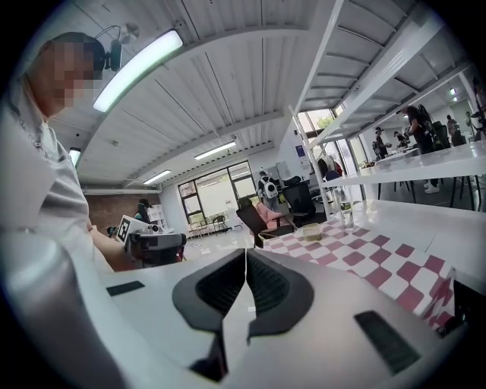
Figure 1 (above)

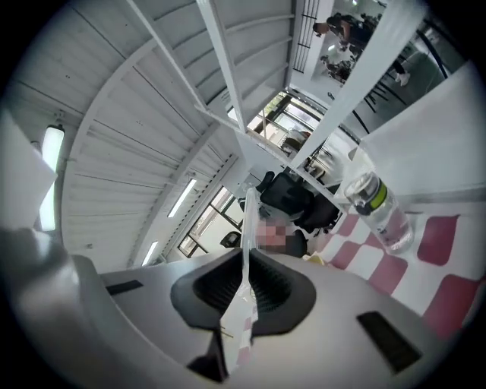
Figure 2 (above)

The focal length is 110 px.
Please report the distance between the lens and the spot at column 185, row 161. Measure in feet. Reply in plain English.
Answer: It's 7.1 feet away.
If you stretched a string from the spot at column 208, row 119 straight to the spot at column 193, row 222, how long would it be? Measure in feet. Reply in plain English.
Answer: Approximately 9.9 feet.
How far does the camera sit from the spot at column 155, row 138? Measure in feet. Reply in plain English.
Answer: The depth is 4.5 feet.
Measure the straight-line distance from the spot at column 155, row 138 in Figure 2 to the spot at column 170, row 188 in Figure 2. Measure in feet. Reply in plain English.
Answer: ~3.6 feet
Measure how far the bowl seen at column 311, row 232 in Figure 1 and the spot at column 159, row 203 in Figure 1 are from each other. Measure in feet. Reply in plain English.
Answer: Somewhere around 17.7 feet.
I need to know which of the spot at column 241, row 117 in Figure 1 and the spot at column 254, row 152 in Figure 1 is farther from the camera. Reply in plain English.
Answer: The spot at column 254, row 152 in Figure 1 is deeper.
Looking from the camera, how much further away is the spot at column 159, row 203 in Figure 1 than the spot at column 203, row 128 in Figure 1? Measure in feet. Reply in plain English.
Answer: Roughly 6.4 feet.
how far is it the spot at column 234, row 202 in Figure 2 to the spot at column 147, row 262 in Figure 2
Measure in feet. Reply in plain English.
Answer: It comes to 11.5 feet.
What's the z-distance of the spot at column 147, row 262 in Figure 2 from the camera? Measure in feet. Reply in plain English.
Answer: It's 8.8 feet away.
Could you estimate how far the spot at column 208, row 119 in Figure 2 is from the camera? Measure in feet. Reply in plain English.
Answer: Maybe 6.6 feet.
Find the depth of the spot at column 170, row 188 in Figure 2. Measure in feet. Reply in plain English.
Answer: That's 7.1 feet.
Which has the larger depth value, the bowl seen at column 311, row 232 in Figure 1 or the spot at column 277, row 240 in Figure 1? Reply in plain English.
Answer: The farther one is the spot at column 277, row 240 in Figure 1.
